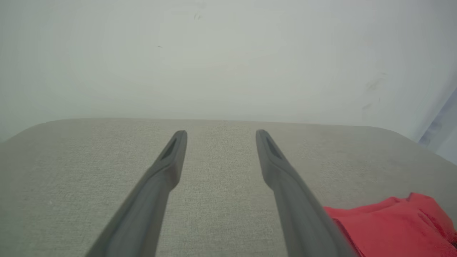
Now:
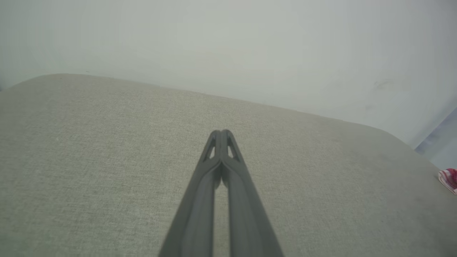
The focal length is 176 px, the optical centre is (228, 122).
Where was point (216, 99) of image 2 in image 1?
[212, 125]
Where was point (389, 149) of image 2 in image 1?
[396, 150]
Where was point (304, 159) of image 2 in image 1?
[312, 181]
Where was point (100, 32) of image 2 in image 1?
[88, 73]
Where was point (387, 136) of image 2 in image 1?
[391, 135]
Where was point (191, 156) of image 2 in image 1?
[194, 200]
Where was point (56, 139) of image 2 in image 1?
[49, 202]
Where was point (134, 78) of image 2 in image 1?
[127, 112]
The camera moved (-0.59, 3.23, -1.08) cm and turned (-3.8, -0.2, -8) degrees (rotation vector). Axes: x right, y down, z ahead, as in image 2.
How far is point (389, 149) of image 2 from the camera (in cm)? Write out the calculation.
Match in image 1: (396, 150)
Lens distortion: too large to triangulate
Depth ≈ 45.1 cm
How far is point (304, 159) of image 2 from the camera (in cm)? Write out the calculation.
Match in image 1: (312, 181)
Lens distortion: small
Corrected for the turn = (312, 181) rotated by (3.8, 0.2, 8) degrees = (303, 179)
Shift in y = 179 − 159 = 20 px
Pixels from centre = 179 − 122 = 57 px
Depth = (focal length × move down − pixels from centre × move ahead) ÷ shift = (176 × 3.23 − 57 × (-1.08)) ÷ 20 = (568.48 − (-61.56)) ÷ 20 = 630.04 ÷ 20 = 31.5 cm
